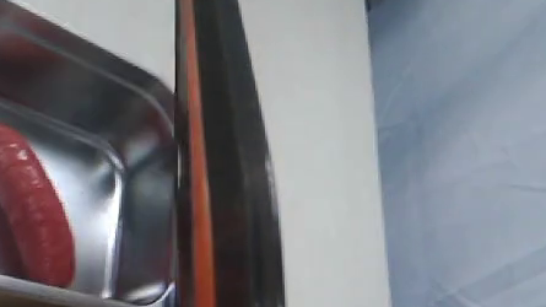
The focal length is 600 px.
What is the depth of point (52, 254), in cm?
31.6
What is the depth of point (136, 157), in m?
0.383
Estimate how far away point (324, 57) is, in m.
0.631
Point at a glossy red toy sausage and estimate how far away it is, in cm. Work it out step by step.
Location: (1, 154)
Edge pixels: (4, 212), (53, 186)
Apparent span = √((53 − 4)² + (212 − 186)²) = 55 px
Actual span ≈ 2.8 cm
Distance = focal length × actual span ÷ apparent span = 600 × 2.8 ÷ 55 = 30.5 cm
